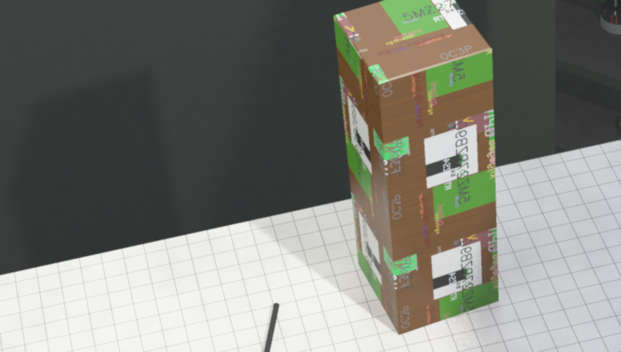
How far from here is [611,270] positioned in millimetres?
1150

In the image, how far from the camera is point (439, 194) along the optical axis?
1.060 meters

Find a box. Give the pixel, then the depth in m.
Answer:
(420, 157), 1.036 m

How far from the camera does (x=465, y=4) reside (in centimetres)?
155.3

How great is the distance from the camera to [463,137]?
3.406 ft

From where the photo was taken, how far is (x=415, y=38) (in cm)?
101.5

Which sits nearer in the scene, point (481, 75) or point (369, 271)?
point (481, 75)

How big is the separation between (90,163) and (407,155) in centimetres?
59.8

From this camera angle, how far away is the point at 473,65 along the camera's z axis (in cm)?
100.6

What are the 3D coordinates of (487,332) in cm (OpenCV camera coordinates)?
(11.0, 9.7, 112.1)

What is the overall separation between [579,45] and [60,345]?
1266mm

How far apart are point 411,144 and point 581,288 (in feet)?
0.603

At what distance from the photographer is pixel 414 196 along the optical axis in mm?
1053

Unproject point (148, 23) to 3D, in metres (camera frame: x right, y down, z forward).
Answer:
(-0.134, -0.126, 1.492)

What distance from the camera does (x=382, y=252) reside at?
3.608 ft

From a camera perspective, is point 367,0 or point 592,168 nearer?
point 592,168

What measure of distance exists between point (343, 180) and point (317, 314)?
1.694 ft

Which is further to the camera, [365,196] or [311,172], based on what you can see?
[311,172]
